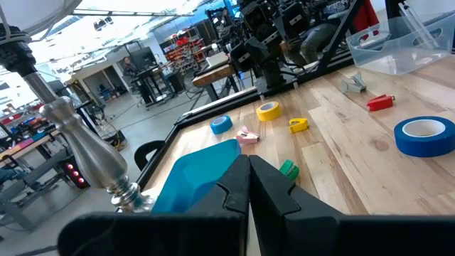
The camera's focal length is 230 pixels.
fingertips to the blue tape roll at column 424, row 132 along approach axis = 7.5 inches
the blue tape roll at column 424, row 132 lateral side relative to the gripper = right
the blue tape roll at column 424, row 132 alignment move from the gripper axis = right 9.8 inches, down 2.0 inches
